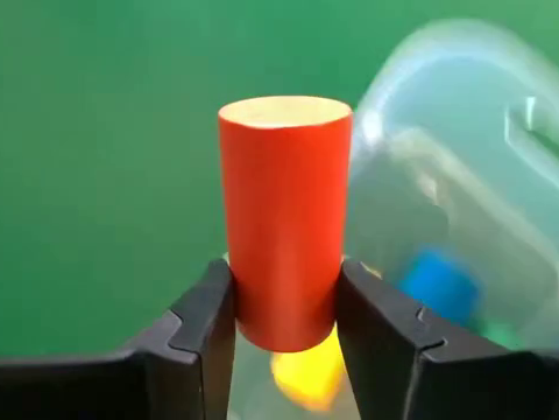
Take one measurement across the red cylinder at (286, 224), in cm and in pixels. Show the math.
Physical span: about 2.9 cm
Endpoints: (227, 224), (344, 224)
Span in pixels = 344 - 227 = 117 px
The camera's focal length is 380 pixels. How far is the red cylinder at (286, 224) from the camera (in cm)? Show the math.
Distance from the camera = focal length * physical span / span in pixels = 380 * 2.9 / 117 = 9.4 cm
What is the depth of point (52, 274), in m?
0.236
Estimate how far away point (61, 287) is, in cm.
23.5
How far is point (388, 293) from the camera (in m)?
0.083
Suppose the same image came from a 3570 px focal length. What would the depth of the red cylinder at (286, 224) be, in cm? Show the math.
Distance from the camera = focal length * physical span / span in pixels = 3570 * 2.9 / 117 = 88.5 cm
